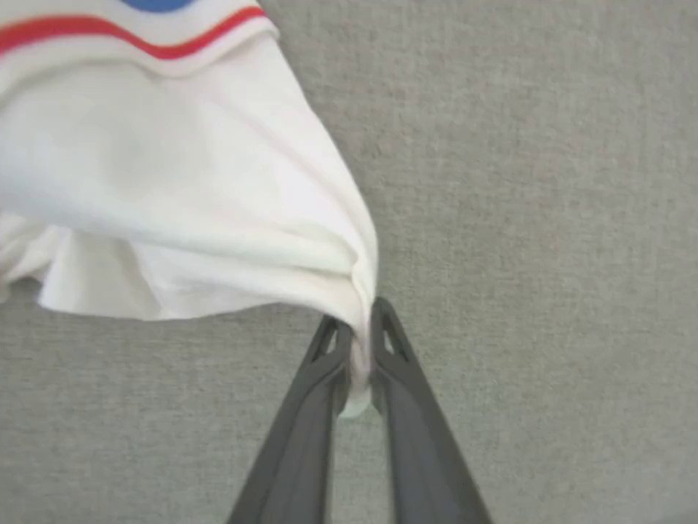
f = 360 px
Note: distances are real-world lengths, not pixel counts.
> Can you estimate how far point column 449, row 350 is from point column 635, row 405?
The 3D distance between point column 635, row 405 and point column 449, row 350 comes to 9.6cm.
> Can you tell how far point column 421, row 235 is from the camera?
The distance from the camera to point column 421, row 235 is 12.7cm.
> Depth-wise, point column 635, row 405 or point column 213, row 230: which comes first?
In the depth comparison of point column 635, row 405 and point column 213, row 230, the closer one is point column 213, row 230.
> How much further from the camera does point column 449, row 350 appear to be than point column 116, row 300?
The range offset of point column 449, row 350 beyond point column 116, row 300 is 2.3cm.
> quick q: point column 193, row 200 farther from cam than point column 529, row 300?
no
